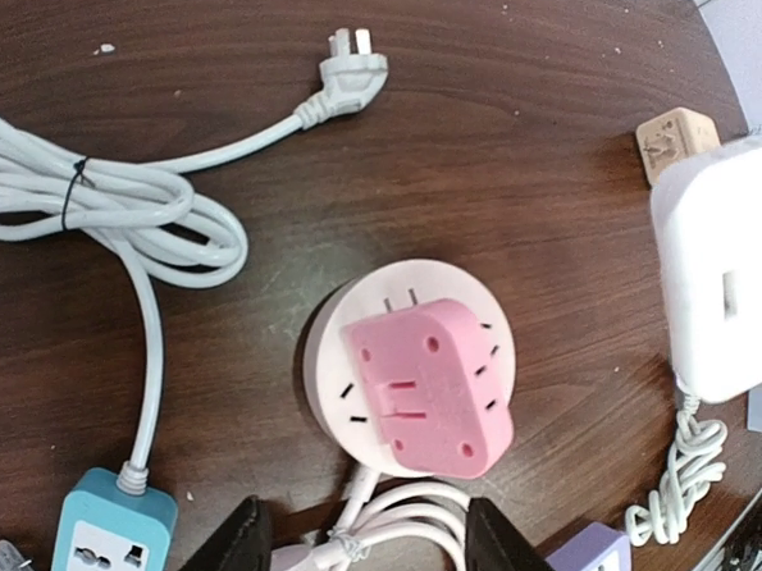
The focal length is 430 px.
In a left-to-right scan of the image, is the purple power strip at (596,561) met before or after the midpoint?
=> After
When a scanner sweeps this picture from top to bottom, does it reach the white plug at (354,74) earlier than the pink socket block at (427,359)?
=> Yes
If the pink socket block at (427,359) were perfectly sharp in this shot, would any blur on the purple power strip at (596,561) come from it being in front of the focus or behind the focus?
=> Behind the focus
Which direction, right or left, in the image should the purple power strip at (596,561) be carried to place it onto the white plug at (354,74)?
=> Left
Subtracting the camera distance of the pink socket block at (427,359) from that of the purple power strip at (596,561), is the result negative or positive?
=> Positive
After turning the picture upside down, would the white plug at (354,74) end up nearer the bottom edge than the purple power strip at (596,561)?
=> Yes
